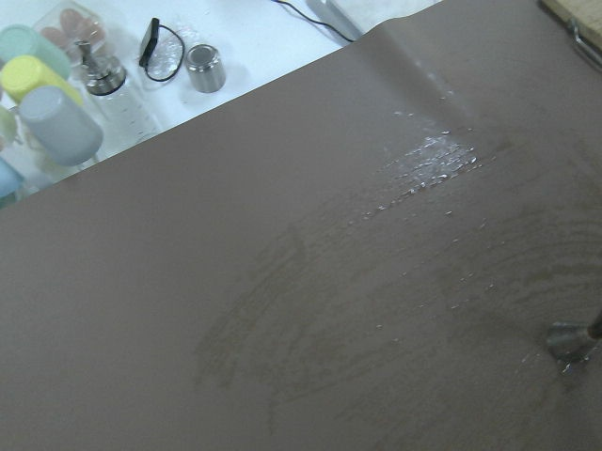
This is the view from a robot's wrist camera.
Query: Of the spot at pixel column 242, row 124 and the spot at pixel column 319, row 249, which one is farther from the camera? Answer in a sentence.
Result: When the spot at pixel column 319, row 249 and the spot at pixel column 242, row 124 are compared by camera distance, the farther is the spot at pixel column 242, row 124.
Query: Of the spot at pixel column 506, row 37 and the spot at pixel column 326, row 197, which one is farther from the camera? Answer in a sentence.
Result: When the spot at pixel column 326, row 197 and the spot at pixel column 506, row 37 are compared by camera distance, the farther is the spot at pixel column 506, row 37.
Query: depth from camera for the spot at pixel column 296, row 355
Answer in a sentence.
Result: In camera coordinates, the spot at pixel column 296, row 355 has a depth of 441 mm.
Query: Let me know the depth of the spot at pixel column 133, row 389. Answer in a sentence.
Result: The z-distance from the camera to the spot at pixel column 133, row 389 is 438 mm.
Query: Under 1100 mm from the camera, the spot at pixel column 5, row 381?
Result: Yes
